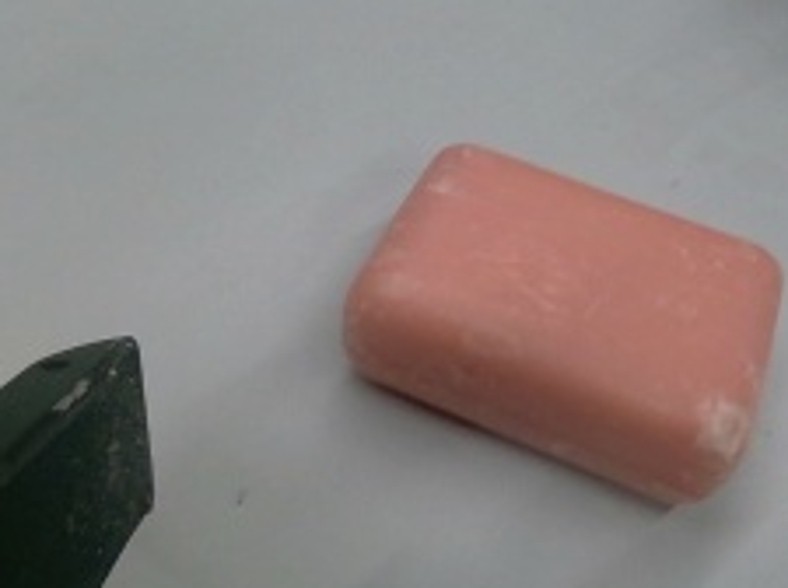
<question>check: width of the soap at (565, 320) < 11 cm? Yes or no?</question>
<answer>yes</answer>
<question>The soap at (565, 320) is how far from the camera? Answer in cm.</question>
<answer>13.8 cm</answer>
